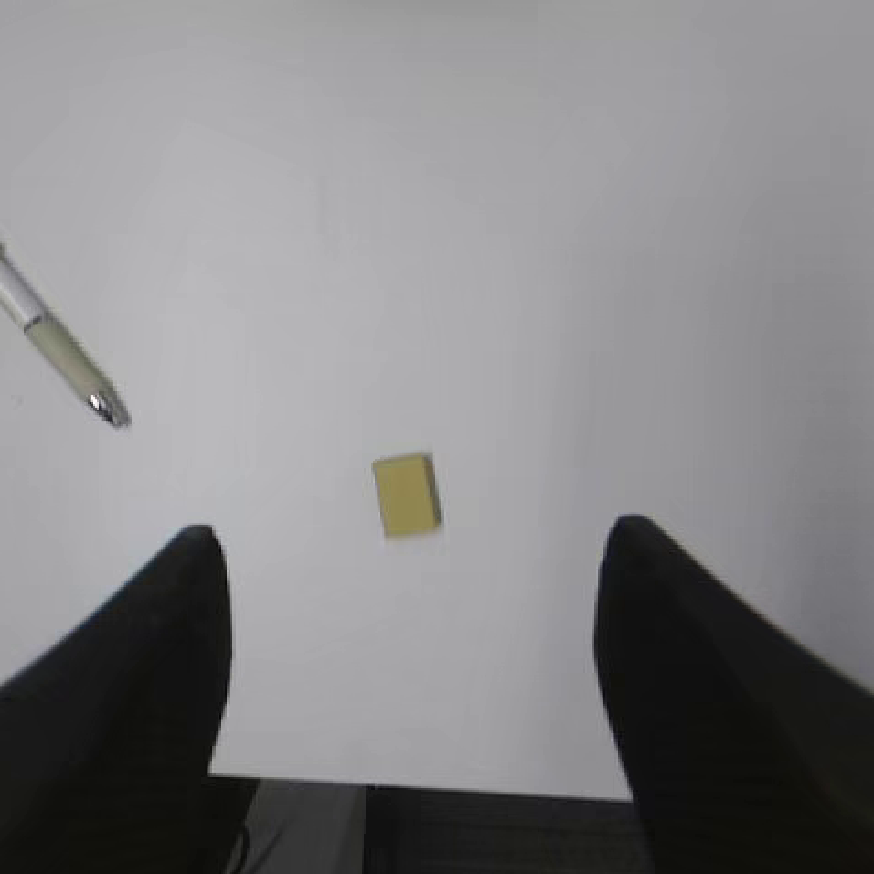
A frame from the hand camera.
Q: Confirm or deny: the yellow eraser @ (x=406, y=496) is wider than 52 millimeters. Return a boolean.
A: False
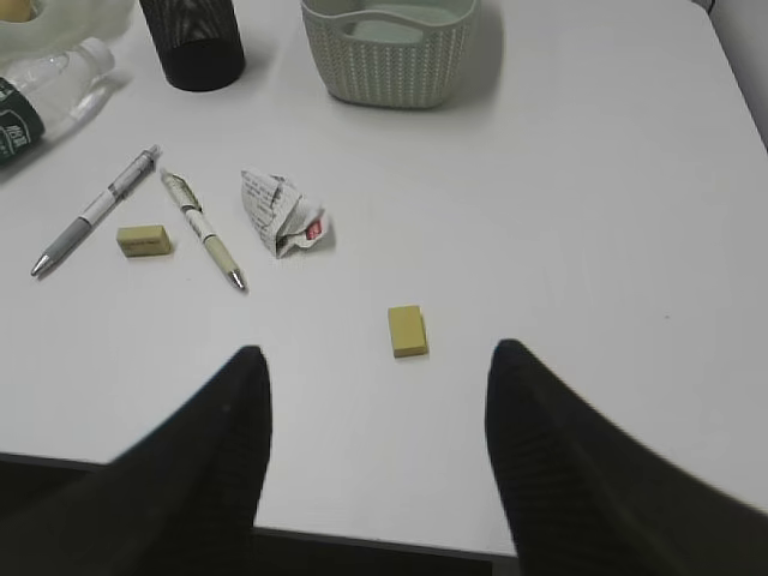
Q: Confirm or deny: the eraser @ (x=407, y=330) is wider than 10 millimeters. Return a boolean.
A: True
